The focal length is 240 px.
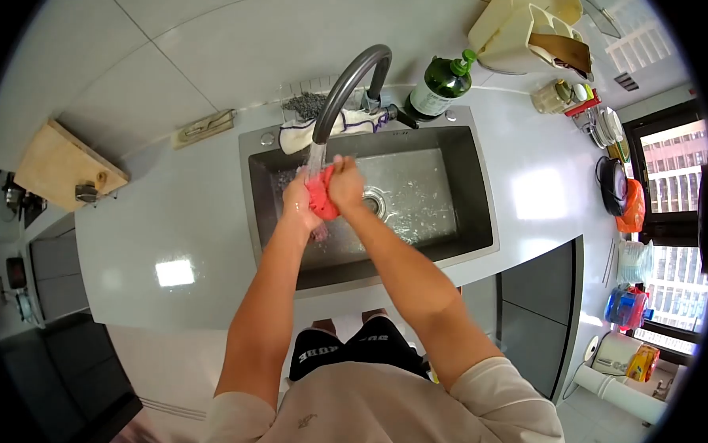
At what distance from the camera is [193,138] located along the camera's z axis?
0.519m

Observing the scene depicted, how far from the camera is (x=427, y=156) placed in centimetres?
81.5

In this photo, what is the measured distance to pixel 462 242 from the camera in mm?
796

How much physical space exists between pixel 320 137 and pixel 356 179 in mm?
179

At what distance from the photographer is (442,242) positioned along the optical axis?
82.3 cm

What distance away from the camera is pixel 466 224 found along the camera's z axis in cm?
78.4

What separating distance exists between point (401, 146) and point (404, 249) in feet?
1.665

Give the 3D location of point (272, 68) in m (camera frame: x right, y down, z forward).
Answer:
(-0.219, -0.416, 0.540)

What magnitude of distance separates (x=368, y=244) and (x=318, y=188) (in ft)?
0.463

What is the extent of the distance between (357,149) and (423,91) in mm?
329

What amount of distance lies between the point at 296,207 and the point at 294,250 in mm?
80

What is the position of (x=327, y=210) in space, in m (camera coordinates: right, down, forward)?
(-0.051, -0.021, 0.469)

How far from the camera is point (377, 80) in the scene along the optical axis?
1.290 ft

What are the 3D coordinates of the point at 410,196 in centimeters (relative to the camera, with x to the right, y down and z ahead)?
(19.2, -8.6, 81.2)

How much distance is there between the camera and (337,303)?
153.6 centimetres

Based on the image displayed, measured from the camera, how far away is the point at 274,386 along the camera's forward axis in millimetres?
278

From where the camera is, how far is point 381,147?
78.6cm
